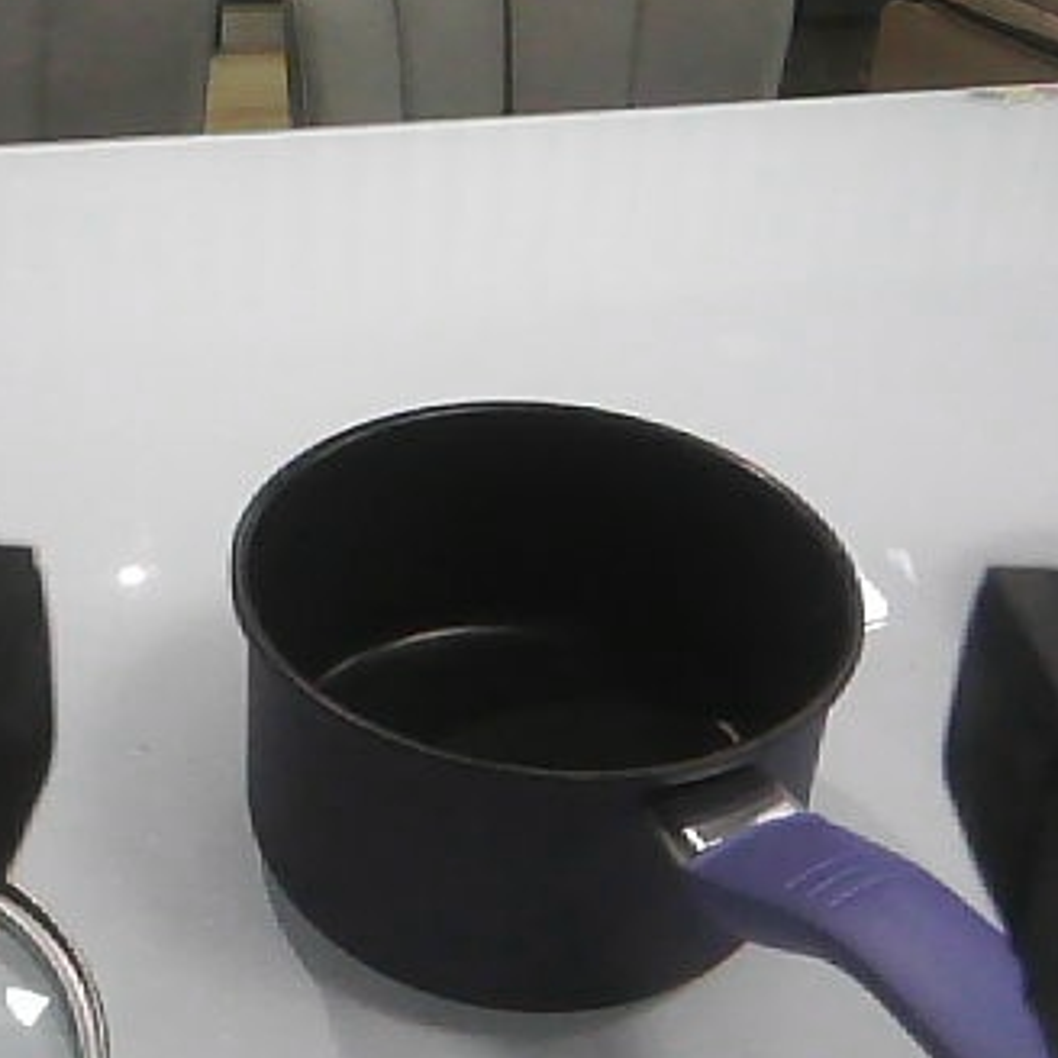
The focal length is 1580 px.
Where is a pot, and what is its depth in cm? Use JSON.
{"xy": [556, 640], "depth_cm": 52.0}
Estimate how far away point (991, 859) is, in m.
0.10
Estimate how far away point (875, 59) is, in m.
1.96
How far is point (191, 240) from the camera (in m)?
0.81
